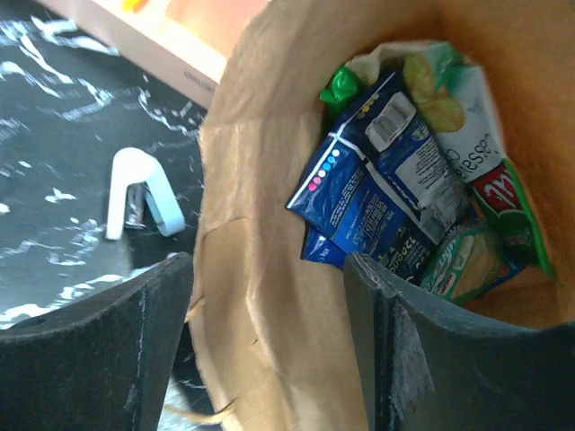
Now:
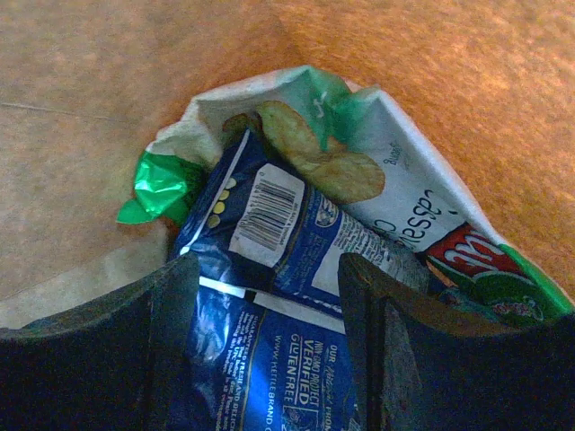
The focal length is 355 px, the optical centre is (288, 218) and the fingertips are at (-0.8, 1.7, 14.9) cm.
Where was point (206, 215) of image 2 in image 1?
[357, 111]
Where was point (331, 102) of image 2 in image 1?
[450, 65]
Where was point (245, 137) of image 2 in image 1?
[394, 72]
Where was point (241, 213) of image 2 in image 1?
[376, 115]
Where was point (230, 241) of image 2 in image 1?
[366, 129]
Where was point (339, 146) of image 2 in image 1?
[445, 92]
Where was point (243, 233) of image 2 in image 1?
[373, 126]
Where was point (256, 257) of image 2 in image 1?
[375, 142]
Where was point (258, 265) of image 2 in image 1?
[374, 148]
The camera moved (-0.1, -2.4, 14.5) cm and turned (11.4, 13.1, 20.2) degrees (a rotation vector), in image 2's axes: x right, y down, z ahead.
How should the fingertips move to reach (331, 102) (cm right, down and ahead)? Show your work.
In image 1: (450, 65)
Lens distortion: too large to triangulate
Estimated depth ≈ 16.7 cm
Right of the camera = (x − centre x) × depth / focal length = (331 − 288) × 16.7 / 355 = 2.0 cm
Down from the camera = (y − centre y) × depth / focal length = (102 − 218) × 16.7 / 355 = -5.5 cm
From the fingertips = (right, down, depth) − fingertips = (2.0, -5.5, 16.7) − (-0.8, 1.7, 14.9) = (2.8, -7.2, 1.8) cm
Is that point where the fingertips would close? no
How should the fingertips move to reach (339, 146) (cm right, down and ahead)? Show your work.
In image 1: (445, 92)
Lens distortion: too large to triangulate
Estimated depth ≈ 18.2 cm
Right of the camera = (x − centre x) × depth / focal length = (339 − 288) × 18.2 / 355 = 2.6 cm
Down from the camera = (y − centre y) × depth / focal length = (146 − 218) × 18.2 / 355 = -3.7 cm
From the fingertips = (right, down, depth) − fingertips = (2.6, -3.7, 18.2) − (-0.8, 1.7, 14.9) = (3.4, -5.4, 3.3) cm
Is that point where the fingertips would close? no
